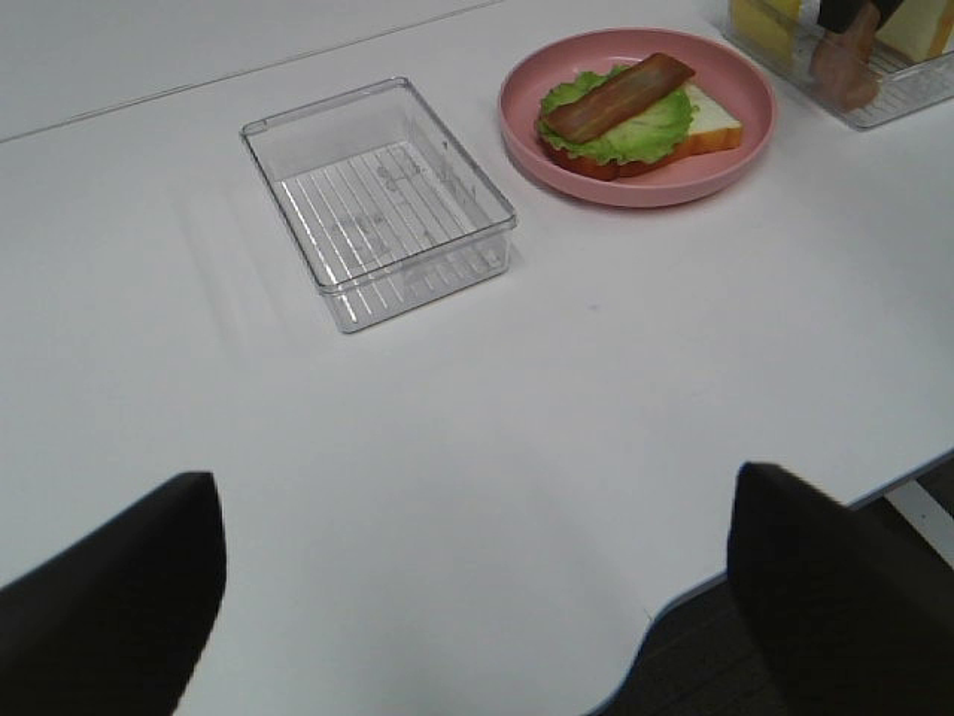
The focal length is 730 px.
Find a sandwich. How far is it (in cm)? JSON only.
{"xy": [631, 120], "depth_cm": 55.1}
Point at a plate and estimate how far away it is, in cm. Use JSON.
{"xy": [726, 75], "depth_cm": 59.5}
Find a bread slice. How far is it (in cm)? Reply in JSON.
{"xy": [713, 130], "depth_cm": 54.6}
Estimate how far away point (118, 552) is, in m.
0.090
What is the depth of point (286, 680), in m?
0.336
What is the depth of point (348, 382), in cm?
44.3
